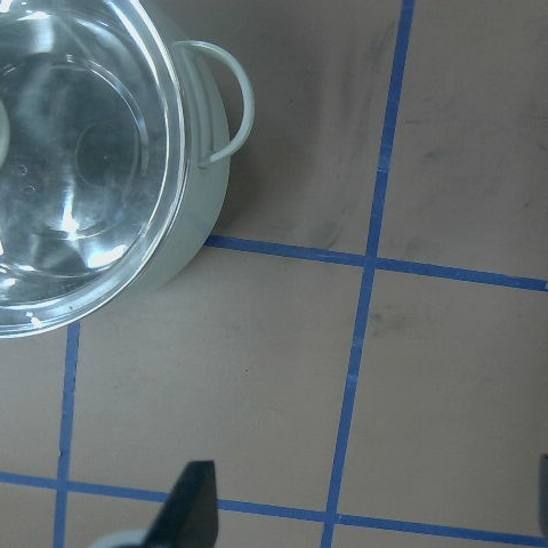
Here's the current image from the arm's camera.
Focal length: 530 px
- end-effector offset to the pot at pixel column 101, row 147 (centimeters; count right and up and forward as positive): [-18.5, 13.0, 24.5]
